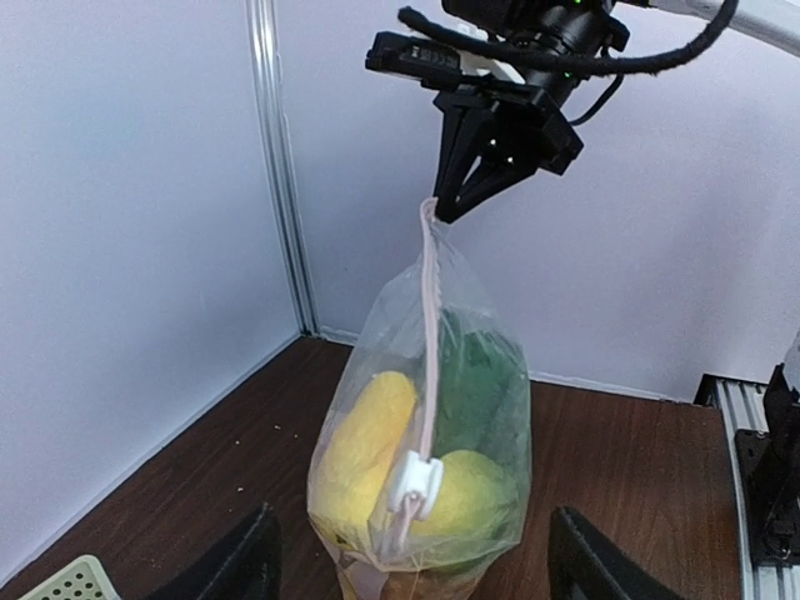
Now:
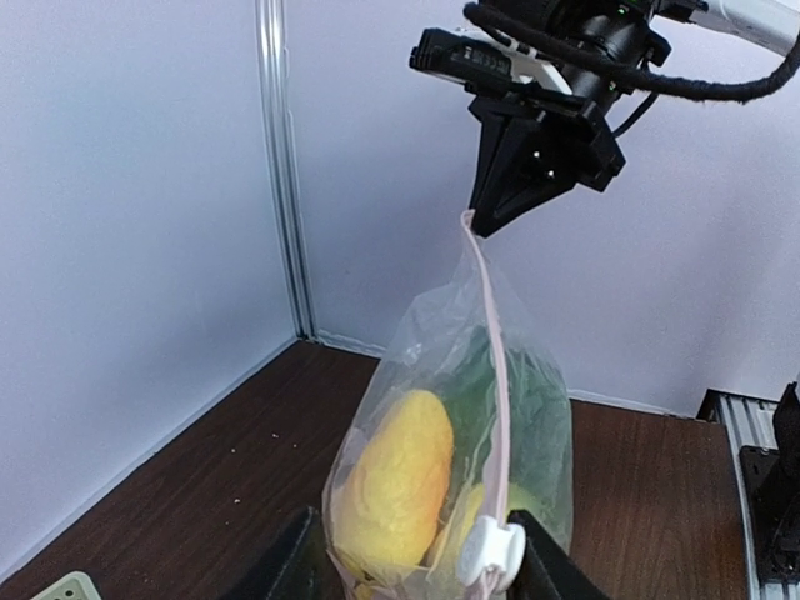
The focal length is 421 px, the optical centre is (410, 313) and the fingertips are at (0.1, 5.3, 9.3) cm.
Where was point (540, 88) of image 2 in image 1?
[494, 79]
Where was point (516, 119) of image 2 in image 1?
[473, 110]
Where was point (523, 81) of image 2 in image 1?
[479, 74]
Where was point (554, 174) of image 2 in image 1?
[513, 160]
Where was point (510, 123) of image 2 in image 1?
[467, 114]
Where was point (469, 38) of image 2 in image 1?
[417, 38]
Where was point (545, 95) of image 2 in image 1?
[500, 86]
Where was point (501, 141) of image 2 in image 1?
[459, 132]
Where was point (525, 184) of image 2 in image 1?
[489, 171]
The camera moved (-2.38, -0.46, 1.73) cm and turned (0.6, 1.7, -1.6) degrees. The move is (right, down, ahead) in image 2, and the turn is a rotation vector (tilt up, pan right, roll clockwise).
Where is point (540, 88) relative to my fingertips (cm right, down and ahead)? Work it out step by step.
In image 1: (494, 79)
Lens distortion: too large to triangulate
Depth ≈ 23.0 cm
Right of the camera ≈ 8.2 cm
Down from the camera ≈ -14.1 cm
From the fingertips = (right, down, depth) - fingertips = (8.2, -14.1, 23.0) - (0.1, 5.3, 9.3) = (8.1, -19.4, 13.7) cm
Would the fingertips close on that exact spot? no
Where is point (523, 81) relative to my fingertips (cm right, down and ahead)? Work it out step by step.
In image 1: (479, 74)
Lens distortion: too large to triangulate
Depth ≈ 23.4 cm
Right of the camera ≈ 7.2 cm
Down from the camera ≈ -14.7 cm
From the fingertips = (right, down, depth) - fingertips = (7.2, -14.7, 23.4) - (0.1, 5.3, 9.3) = (7.1, -20.0, 14.1) cm
Would the fingertips close on that exact spot? no
